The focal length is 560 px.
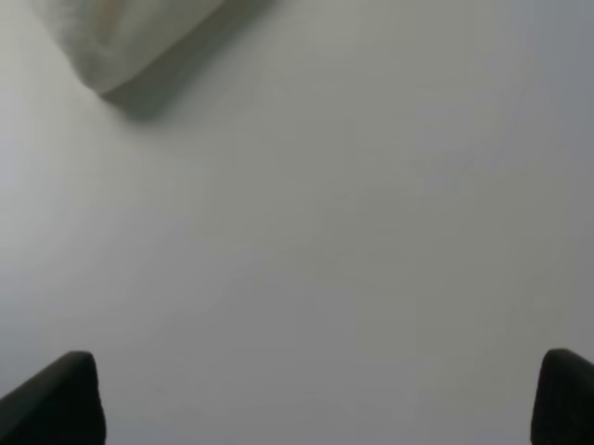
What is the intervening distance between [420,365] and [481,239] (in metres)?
0.110

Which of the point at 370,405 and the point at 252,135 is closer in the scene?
the point at 370,405

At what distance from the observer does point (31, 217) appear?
1.364 ft

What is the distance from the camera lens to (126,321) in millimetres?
390

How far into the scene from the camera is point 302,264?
1.350 ft

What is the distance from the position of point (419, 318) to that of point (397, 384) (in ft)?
0.162

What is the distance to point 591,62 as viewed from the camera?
0.501 metres

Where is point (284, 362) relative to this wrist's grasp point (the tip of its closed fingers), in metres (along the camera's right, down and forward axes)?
(-0.012, 0.062, 0.264)

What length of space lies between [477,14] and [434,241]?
23.3 centimetres

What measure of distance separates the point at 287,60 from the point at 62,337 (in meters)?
0.284

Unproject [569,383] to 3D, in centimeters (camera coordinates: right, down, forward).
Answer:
(5.0, 2.9, 10.4)

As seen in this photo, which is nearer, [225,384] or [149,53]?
[225,384]

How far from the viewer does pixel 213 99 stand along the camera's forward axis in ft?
1.520

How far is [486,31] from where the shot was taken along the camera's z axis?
508 millimetres

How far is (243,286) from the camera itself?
0.401 meters

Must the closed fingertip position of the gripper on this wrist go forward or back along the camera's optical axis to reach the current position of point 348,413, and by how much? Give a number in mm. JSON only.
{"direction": "forward", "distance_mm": 251}

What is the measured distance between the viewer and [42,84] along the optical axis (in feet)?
1.509

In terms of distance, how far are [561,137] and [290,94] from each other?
0.227 m

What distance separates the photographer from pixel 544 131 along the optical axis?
469 mm

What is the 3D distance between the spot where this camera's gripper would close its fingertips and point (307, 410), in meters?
0.267

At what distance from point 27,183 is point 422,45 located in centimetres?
34.7

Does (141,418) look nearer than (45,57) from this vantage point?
Yes

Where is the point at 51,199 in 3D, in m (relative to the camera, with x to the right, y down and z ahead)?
(-0.182, -0.020, 0.422)

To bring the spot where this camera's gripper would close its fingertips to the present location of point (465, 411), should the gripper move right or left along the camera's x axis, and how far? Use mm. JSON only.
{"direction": "right", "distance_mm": 109}

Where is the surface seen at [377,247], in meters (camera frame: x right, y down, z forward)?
(0.062, 0.015, 0.421)
